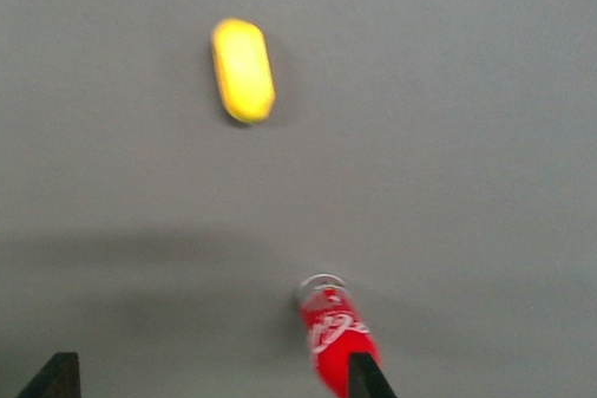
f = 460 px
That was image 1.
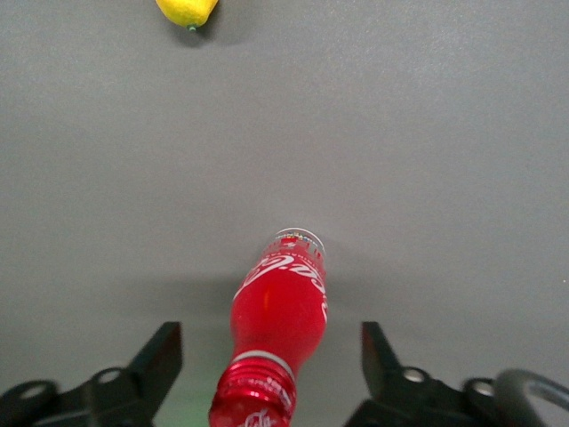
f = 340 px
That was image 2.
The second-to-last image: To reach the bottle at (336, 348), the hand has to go right.
